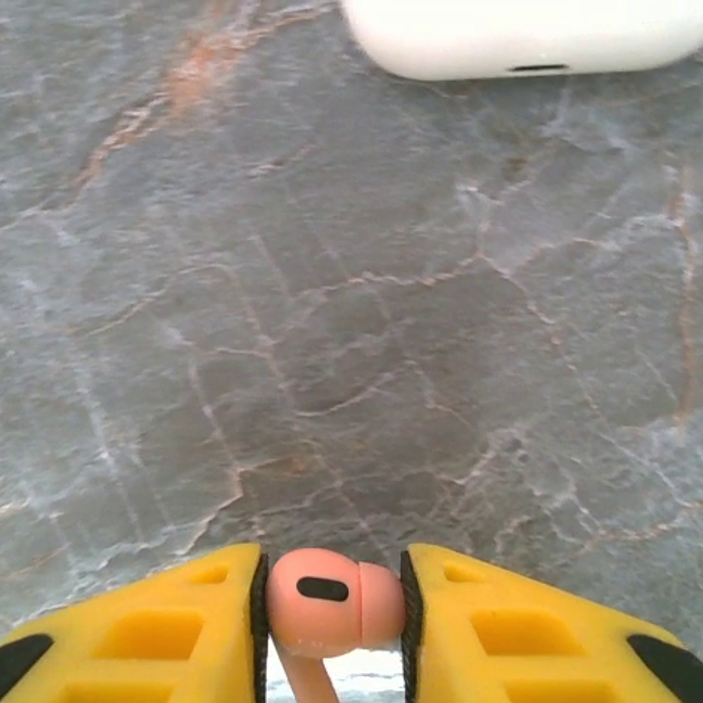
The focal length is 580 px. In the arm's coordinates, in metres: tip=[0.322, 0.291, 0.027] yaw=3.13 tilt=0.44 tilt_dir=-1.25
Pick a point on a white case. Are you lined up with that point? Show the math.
White case: at (539, 33)
Spot straight below the gripper: (338, 571)
Offset right in the picture ≈ 0.030 m
Offset up in the picture ≈ 0.080 m
Picture right, in the arm's axes = (cos(yaw), sin(yaw)) = (cos(3.13), sin(3.13)) = (-1.000, 0.012)
Picture up, in the arm's axes = (-sin(yaw), cos(yaw)) = (-0.012, -1.000)
Move = offset right × picture right + offset up × picture up = 0.030 × (-1.000, 0.012) + 0.080 × (-0.012, -1.000) = (-0.031, -0.080) m
Target = tip + move = (0.322, 0.291) + (-0.031, -0.080) = (0.291, 0.211) m
Distance to move = √((-0.031)² + (-0.080)²) = 0.086 m
Lined up (within 0.02 m)? 0.086 ≥ 0.02, so no
